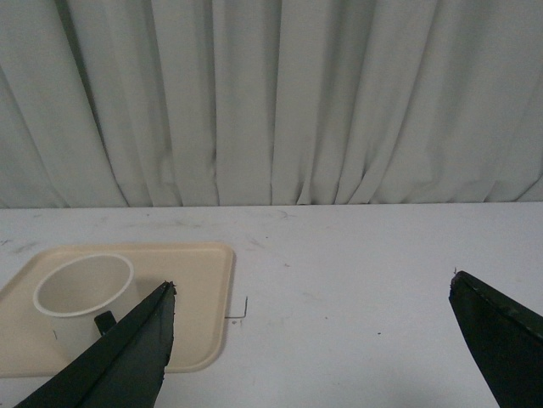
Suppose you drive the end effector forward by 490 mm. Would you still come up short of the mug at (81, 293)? No
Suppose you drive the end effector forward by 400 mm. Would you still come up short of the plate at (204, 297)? No
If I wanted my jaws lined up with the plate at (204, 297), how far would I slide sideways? Roughly 0.099 m left for the plate at (204, 297).
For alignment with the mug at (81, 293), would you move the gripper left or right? The answer is left.
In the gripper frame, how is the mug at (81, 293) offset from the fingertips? You'd move 0.235 m left, 0.217 m down and 0.216 m forward.
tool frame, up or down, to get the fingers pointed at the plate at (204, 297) The gripper should go down.
